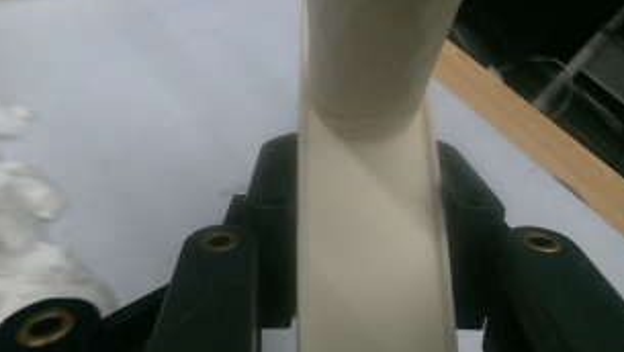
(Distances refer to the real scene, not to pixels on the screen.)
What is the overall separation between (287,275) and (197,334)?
2.8 cm

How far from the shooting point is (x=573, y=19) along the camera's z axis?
135.9 centimetres

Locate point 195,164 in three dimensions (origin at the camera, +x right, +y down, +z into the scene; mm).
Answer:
(-59, -6, 227)

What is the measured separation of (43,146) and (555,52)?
1.594 meters

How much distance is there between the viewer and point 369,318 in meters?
0.076

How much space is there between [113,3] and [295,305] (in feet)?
0.893

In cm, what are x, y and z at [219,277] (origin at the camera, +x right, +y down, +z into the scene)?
(-1.3, 1.5, 6.5)

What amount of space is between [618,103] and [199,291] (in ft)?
5.437

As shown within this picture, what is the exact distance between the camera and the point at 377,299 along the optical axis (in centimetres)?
7.7

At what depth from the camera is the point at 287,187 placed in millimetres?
87

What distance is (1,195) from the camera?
189mm

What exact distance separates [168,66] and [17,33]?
8.2 centimetres

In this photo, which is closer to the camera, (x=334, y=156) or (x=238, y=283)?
(x=238, y=283)

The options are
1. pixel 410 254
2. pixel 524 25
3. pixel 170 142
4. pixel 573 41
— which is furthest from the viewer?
pixel 524 25

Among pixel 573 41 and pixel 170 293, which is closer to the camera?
pixel 170 293

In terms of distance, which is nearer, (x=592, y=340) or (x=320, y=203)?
(x=592, y=340)

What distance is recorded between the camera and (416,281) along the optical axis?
78mm

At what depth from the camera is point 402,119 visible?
92mm

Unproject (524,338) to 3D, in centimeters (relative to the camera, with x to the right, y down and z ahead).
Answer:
(3.1, 2.4, 6.5)

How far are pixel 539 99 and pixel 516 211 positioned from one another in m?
1.386

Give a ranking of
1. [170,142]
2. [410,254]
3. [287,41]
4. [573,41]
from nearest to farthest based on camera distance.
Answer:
1. [410,254]
2. [170,142]
3. [287,41]
4. [573,41]

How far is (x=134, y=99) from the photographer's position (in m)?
0.240

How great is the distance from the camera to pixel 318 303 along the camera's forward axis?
77mm
